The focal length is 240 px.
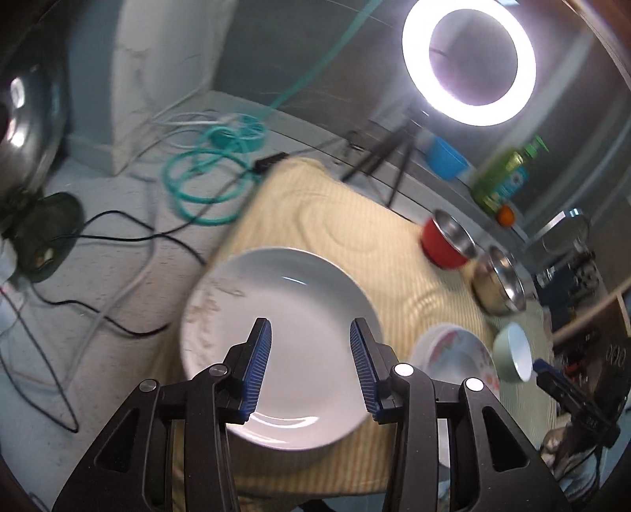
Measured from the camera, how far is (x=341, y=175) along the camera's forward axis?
0.461 metres

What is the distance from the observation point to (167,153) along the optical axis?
317mm

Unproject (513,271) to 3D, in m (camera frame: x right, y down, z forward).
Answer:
(0.421, 0.019, 0.376)

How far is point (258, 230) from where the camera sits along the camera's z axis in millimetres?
260

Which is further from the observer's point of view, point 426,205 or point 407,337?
point 426,205

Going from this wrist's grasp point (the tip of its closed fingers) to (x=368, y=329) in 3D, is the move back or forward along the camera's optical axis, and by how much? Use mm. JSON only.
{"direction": "back", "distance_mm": 27}

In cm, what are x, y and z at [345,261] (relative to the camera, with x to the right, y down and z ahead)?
(4.1, -0.1, 28.9)

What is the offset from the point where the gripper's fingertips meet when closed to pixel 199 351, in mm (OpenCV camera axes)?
(-85, 33, 31)

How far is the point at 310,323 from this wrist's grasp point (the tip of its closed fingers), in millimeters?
101

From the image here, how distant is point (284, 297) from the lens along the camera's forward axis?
232mm

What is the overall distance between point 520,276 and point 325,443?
2.898 feet

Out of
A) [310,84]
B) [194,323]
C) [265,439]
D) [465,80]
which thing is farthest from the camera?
[310,84]

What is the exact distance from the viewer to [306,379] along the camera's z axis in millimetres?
196

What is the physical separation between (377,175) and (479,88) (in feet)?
0.999

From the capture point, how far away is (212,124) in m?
0.293

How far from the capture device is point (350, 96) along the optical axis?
0.394m

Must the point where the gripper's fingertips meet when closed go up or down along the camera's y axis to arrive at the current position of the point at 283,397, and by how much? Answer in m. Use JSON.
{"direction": "down", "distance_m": 0.079}

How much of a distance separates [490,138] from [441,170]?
0.237 meters

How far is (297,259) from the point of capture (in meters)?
0.233

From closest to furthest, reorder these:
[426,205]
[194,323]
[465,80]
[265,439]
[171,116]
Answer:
[265,439], [194,323], [465,80], [171,116], [426,205]

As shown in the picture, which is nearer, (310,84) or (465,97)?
(465,97)

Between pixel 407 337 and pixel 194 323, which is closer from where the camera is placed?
pixel 194 323

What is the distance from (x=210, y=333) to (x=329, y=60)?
0.484m

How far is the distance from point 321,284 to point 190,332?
131 millimetres

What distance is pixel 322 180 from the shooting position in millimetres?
369

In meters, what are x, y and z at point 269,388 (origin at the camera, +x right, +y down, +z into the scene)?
(-0.035, 0.105, 0.179)

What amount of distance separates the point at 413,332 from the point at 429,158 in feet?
1.441
